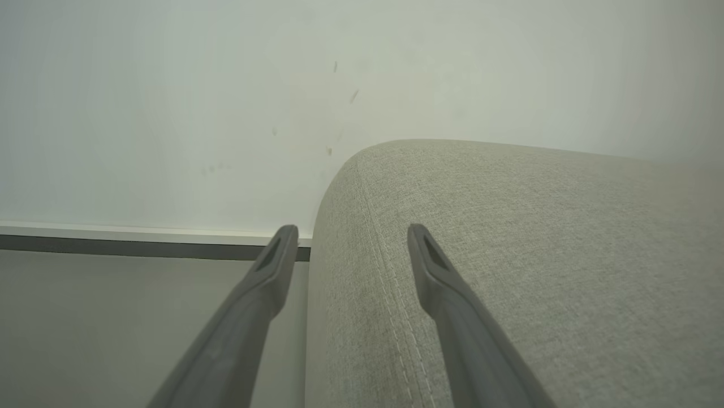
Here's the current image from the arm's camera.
[request] Can you tell how far pixel (x=147, y=81) is from the camera?
Options: 177.6 centimetres | 16.8 centimetres | 36.8 centimetres | 80.8 centimetres
[reply] 36.8 centimetres
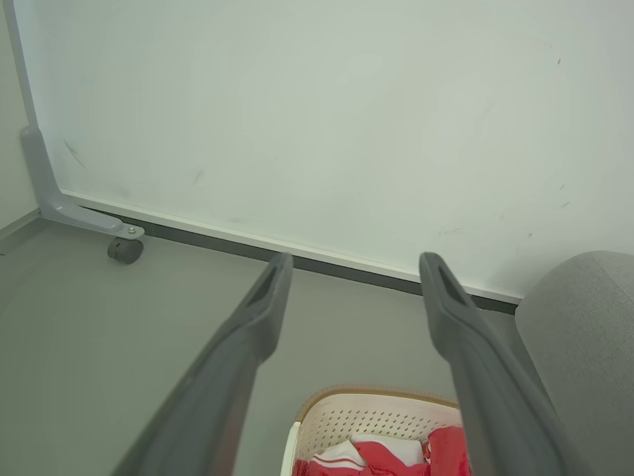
[request] Can you tell how far pixel (x=232, y=71) is from the camera?
Options: 58.4 centimetres | 38.8 centimetres
[reply] 58.4 centimetres
